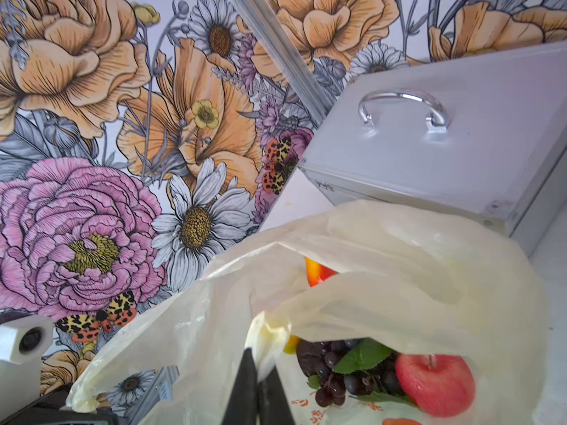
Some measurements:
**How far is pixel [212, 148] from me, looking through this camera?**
22.2 inches

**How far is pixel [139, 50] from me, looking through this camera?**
17.1 inches

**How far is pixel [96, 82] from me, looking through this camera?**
15.9 inches

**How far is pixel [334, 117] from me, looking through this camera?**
15.0 inches

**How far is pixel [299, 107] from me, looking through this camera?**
27.0 inches

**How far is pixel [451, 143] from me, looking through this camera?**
9.9 inches

